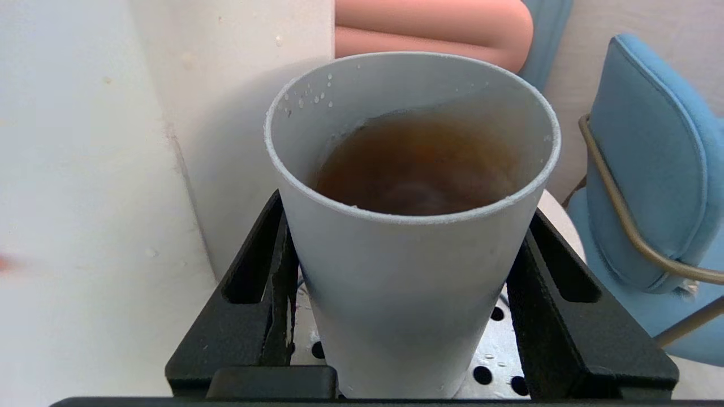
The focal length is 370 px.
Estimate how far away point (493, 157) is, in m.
0.104
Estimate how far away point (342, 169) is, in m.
0.117
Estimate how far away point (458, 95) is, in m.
0.105
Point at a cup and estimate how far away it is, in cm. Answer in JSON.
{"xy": [405, 273], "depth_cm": 6.7}
